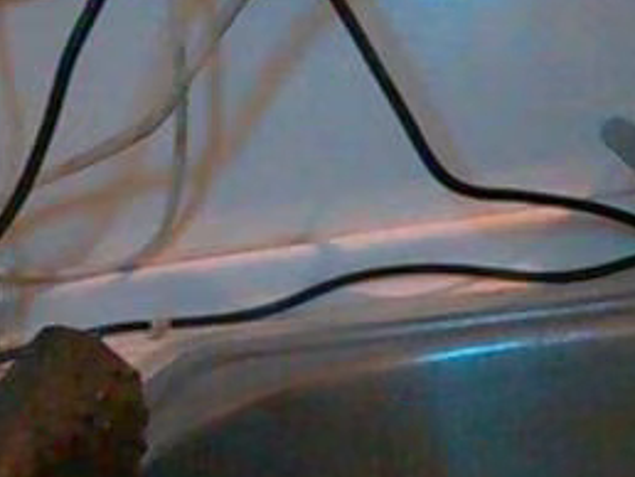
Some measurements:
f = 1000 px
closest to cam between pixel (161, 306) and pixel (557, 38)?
pixel (557, 38)

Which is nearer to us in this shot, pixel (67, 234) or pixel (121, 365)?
pixel (121, 365)

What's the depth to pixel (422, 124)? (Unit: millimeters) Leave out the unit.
511

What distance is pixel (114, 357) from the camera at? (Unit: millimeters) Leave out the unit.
96

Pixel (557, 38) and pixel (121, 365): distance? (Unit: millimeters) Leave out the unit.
427

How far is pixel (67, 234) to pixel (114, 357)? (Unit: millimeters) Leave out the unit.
494

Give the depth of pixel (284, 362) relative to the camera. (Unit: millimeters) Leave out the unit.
460

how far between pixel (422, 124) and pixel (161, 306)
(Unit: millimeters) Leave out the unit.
184

